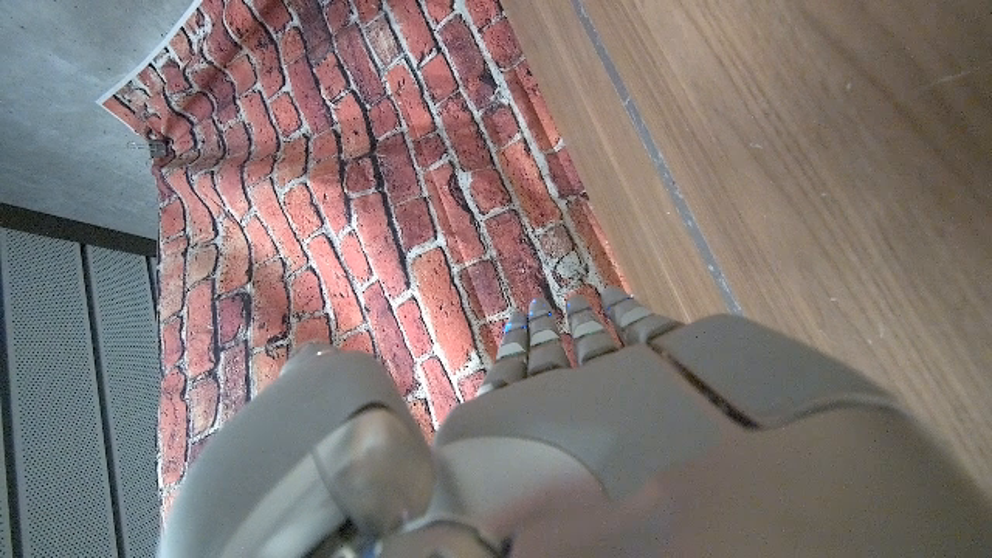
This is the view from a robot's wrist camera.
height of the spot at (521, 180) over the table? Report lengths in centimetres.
It's 8.8 cm up.
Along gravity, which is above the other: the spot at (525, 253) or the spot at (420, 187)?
It's the spot at (420, 187).
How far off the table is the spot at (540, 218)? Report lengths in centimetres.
Its height is 8.5 cm.
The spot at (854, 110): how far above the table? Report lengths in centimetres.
Its height is 0.0 cm.
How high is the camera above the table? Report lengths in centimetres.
It's 13.9 cm up.
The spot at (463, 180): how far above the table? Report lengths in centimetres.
Its height is 18.2 cm.
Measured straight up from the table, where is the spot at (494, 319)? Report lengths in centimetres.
It's 21.0 cm up.
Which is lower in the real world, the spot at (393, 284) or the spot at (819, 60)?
The spot at (819, 60) is lower.
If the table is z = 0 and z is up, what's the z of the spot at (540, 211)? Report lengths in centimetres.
It's 8.0 cm up.
